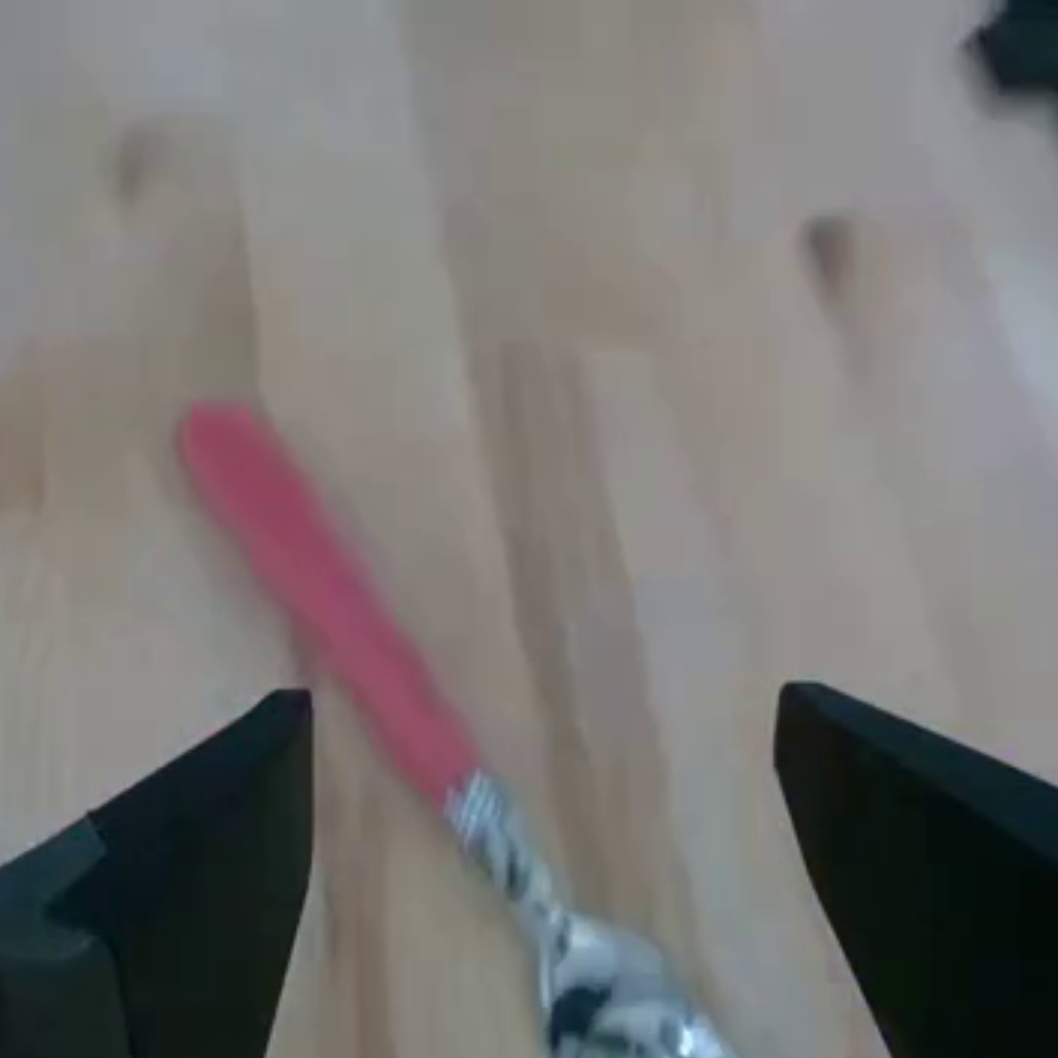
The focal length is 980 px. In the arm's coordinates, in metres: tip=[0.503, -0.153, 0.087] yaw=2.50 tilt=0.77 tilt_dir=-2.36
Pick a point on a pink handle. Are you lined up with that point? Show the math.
Pink handle: pixel (253, 490)
Where the gripper would land, going straight down: (442, 825)
Offset right in the image ≈ -0.042 m
Offset up in the image ≈ 0.067 m
Image right, in the arm's axes = (cos(yaw), sin(yaw)) = (cos(2.50), sin(2.50)) = (-0.801, 0.598)
Image up, in the arm's axes = (-sin(yaw), cos(yaw)) = (-0.598, -0.801)
Move = offset right × image right + offset up × image up = -0.042 × (-0.801, 0.598) + 0.067 × (-0.598, -0.801) = (-0.006, -0.079) m
Target = tip + move = (0.503, -0.153) + (-0.006, -0.079) = (0.497, -0.232) m
Distance to move = √((-0.006)² + (-0.079)²) = 0.079 m
Lined up (within 0.02 m)? 0.079 ≥ 0.02, so no
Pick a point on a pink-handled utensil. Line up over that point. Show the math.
Pink-handled utensil: pixel (627, 1029)
Where the gripper would land, going straight down: (442, 825)
Offset right in the image ≈ 0.034 m
Offset up in the image ≈ -0.036 m
Image right, in the arm's axes = (cos(yaw), sin(yaw)) = (cos(2.50), sin(2.50)) = (-0.801, 0.598)
Image up, in the arm's axes = (-sin(yaw), cos(yaw)) = (-0.598, -0.801)
Move = offset right × image right + offset up × image up = 0.034 × (-0.801, 0.598) + (-0.036) × (-0.598, -0.801) = (-0.006, 0.049) m
Target = tip + move = (0.503, -0.153) + (-0.006, 0.049) = (0.497, -0.104) m
Distance to move = √((-0.006)² + 0.049²) = 0.049 m
Lined up already (within 0.02 m)? 0.049 ≥ 0.02, so no
